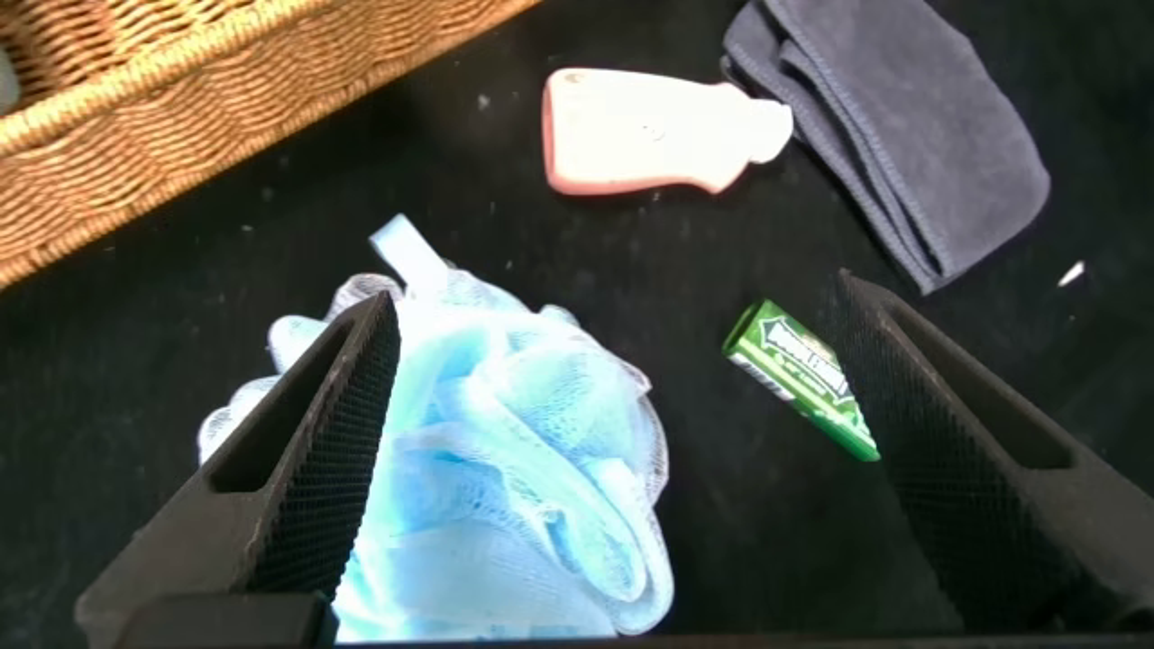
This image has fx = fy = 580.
- gripper opening for the pink bottle near <642, 132>: 0.05 metres
- the pink bottle near <642, 132> / the green gum pack near <776, 350> distance: 0.11 metres
- depth reading for the green gum pack near <776, 350>: 0.25 metres
